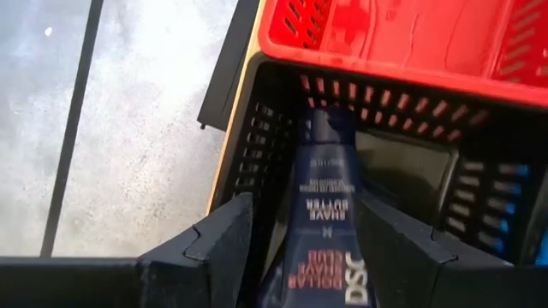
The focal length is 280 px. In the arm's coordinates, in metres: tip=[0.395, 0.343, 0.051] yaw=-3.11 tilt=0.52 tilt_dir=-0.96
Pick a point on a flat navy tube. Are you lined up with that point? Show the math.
Flat navy tube: pixel (325, 205)
Where the gripper would land: (307, 202)
Gap right in the picture ≈ 0.008 m
Gap up in the picture ≈ -0.001 m
Picture right, in the arm's axes = (cos(yaw), sin(yaw)) = (cos(-3.11), sin(-3.11)) = (-1.000, -0.032)
Picture up, in the arm's axes = (-sin(yaw), cos(yaw)) = (0.032, -1.000)
Move = gap right × picture right + gap up × picture up = 0.008 × (-1.000, -0.032) + (-0.001) × (0.032, -1.000) = (-0.008, 0.001) m
New position = tip + move = (0.395, 0.343) + (-0.008, 0.001) = (0.387, 0.344) m
Distance to move = √((-0.008)² + 0.001²) = 0.008 m
Lined up (within 0.02 m)? 0.008 < 0.02, so yes
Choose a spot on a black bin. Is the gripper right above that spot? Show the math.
Black bin: pixel (258, 145)
Where the gripper would land: (307, 202)
Gap right in the picture ≈ -0.023 m
Gap up in the picture ≈ 0.026 m
Picture right, in the arm's axes = (cos(yaw), sin(yaw)) = (cos(-3.11), sin(-3.11)) = (-1.000, -0.032)
Picture up, in the arm's axes = (-sin(yaw), cos(yaw)) = (0.032, -1.000)
Move = gap right × picture right + gap up × picture up = -0.023 × (-1.000, -0.032) + 0.026 × (0.032, -1.000) = (0.024, -0.025) m
New position = tip + move = (0.395, 0.343) + (0.024, -0.025) = (0.419, 0.318) m
Distance to move = √(0.024² + (-0.025)²) = 0.035 m
Lined up (within 0.02 m)? 0.035 ≥ 0.02, so no
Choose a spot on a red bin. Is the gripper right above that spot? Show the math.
Red bin: pixel (385, 35)
Where the gripper would land: (307, 202)
Gap right in the picture ≈ 0.037 m
Gap up in the picture ≈ 0.087 m
Picture right, in the arm's axes = (cos(yaw), sin(yaw)) = (cos(-3.11), sin(-3.11)) = (-1.000, -0.032)
Picture up, in the arm's axes = (-sin(yaw), cos(yaw)) = (0.032, -1.000)
Move = gap right × picture right + gap up × picture up = 0.037 × (-1.000, -0.032) + 0.087 × (0.032, -1.000) = (-0.034, -0.088) m
New position = tip + move = (0.395, 0.343) + (-0.034, -0.088) = (0.361, 0.255) m
Distance to move = √((-0.034)² + (-0.088)²) = 0.094 m
Lined up (within 0.02 m)? 0.094 ≥ 0.02, so no
